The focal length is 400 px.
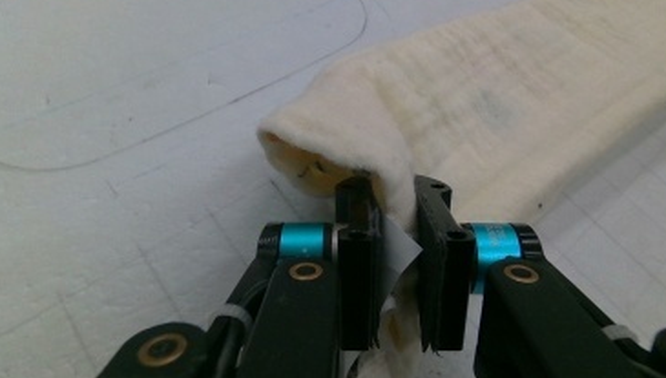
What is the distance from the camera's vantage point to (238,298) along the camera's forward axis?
73 mm

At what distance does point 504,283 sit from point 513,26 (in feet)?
0.384

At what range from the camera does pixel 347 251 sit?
0.075 metres

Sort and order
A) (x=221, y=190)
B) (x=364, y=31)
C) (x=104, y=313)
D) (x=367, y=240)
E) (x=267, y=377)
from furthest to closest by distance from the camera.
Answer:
(x=364, y=31) > (x=221, y=190) > (x=104, y=313) > (x=367, y=240) > (x=267, y=377)

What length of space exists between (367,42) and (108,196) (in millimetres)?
107

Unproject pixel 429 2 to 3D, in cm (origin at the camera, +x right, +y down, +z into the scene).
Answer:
(4.4, -8.4, 17.7)

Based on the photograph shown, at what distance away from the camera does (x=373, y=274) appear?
0.076 meters

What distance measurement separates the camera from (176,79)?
13.6 centimetres

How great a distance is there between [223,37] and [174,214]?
7.3cm

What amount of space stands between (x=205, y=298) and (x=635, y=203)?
0.475ft

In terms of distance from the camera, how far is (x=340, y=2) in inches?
6.61

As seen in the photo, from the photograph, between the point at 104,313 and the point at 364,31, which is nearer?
the point at 104,313

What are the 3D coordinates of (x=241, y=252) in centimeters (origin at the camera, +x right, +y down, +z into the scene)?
(-2.5, 1.7, 10.8)

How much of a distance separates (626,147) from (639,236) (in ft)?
0.130

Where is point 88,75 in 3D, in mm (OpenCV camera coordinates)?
(-79, -37, 132)

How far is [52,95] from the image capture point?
12.6cm

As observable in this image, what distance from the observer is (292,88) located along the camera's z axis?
14.0 cm

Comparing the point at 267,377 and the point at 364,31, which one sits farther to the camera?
the point at 364,31

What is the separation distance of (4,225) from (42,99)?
0.043 meters

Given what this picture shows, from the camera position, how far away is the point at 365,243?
0.074m

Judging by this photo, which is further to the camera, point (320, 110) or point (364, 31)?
point (364, 31)

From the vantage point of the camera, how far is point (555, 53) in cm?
14.4

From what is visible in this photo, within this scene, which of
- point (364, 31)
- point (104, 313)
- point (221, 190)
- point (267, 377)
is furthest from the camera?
point (364, 31)
